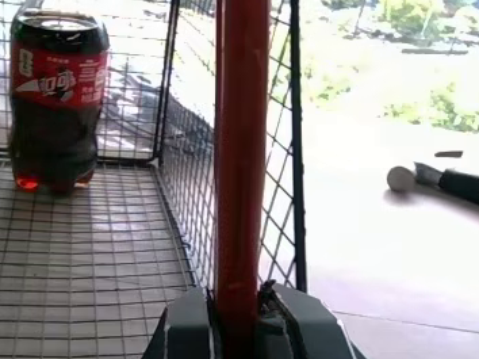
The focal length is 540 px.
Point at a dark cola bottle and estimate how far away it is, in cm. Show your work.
Pixel: (60, 44)
Opposite edges: (11, 61), (105, 62)
Size in pixels = √((105 − 11)² + (62 − 61)²) = 94 px
Physical size ≈ 5.7 cm
Distance = focal length × physical size / size in pixels = 540 × 5.7 / 94 = 32.7 cm
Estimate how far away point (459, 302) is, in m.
0.361
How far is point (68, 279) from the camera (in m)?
0.308
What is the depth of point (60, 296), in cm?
29.5
